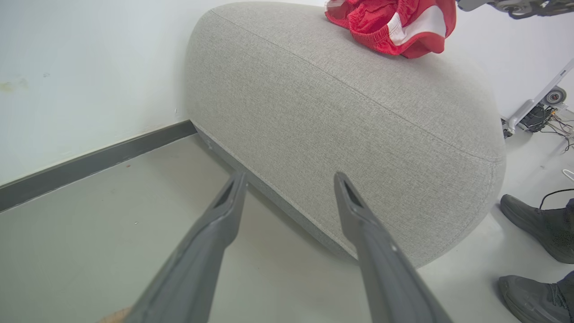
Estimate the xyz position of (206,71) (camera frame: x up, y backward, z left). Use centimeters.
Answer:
(16.9, -36.5, 14.1)

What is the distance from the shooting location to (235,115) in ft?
1.201

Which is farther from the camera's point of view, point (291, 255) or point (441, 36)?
point (291, 255)

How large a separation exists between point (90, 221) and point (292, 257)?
37.2cm

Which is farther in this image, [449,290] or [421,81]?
[449,290]

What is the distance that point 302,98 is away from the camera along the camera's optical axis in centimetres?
29.1

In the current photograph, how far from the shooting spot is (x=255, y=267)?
0.392 meters

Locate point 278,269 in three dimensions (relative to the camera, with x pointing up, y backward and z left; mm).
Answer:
(-186, -402, 19)

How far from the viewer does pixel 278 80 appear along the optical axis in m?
0.302

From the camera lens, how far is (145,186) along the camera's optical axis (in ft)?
1.447

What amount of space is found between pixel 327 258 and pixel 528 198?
1050 millimetres

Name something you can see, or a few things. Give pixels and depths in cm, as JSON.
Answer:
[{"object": "seat", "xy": [359, 135], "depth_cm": 26.8}]

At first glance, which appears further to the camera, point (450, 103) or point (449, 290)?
point (449, 290)

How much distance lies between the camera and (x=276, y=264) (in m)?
0.407

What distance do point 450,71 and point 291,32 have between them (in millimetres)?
271

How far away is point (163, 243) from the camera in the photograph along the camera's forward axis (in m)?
0.377

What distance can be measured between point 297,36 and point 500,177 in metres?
0.321

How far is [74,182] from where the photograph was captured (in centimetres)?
40.1
